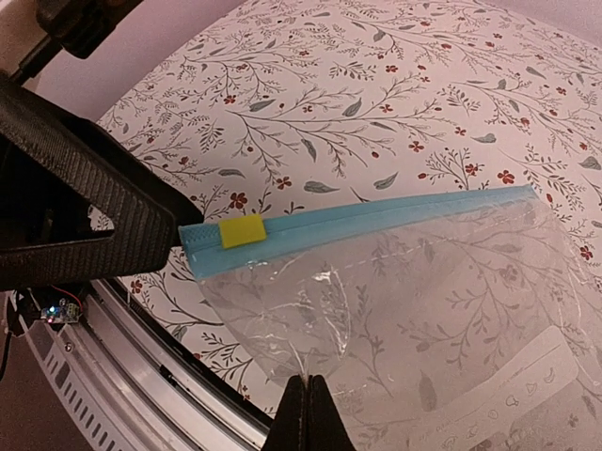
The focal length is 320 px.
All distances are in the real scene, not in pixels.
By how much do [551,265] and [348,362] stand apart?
18.5 cm

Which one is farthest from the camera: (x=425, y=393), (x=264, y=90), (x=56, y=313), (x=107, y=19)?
(x=264, y=90)

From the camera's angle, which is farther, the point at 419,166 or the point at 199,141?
the point at 199,141

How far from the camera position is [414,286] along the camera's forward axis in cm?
22.8

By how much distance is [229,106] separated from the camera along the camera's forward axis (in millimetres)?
374

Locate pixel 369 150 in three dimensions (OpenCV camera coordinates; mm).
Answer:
(64, -70, 298)

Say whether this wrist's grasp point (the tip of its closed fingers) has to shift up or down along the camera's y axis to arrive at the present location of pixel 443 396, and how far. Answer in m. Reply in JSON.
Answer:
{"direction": "down", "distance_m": 0.066}

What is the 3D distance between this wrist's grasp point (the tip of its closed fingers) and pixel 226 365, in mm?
154

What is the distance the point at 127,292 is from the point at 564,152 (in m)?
0.468

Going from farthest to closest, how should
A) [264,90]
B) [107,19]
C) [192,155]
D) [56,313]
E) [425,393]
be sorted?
[264,90]
[192,155]
[56,313]
[425,393]
[107,19]

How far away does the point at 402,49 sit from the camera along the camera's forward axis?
14.84 inches

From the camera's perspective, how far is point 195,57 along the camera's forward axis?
0.468 meters

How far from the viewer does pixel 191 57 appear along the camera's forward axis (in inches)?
18.60

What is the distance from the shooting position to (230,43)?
0.467 meters

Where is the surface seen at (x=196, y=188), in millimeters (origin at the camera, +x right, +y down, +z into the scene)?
(-109, -36, 316)

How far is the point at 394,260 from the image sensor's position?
24.2 cm

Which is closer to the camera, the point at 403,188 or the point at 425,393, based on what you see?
the point at 425,393

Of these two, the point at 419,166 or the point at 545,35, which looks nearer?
the point at 419,166

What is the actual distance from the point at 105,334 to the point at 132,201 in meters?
0.253

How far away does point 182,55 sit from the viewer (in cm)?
48.5

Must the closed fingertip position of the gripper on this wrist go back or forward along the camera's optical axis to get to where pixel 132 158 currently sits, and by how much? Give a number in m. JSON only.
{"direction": "forward", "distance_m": 0.030}

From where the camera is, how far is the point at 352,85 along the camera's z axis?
1.153 feet

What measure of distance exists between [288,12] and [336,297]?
0.508 meters

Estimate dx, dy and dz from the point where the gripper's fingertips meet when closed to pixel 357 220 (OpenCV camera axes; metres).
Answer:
(0.018, -0.053, 0.018)

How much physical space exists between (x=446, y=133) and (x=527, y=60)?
0.225 m

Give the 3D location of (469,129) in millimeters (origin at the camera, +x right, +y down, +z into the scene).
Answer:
(173, -97, 290)

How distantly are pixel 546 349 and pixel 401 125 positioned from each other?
0.247m
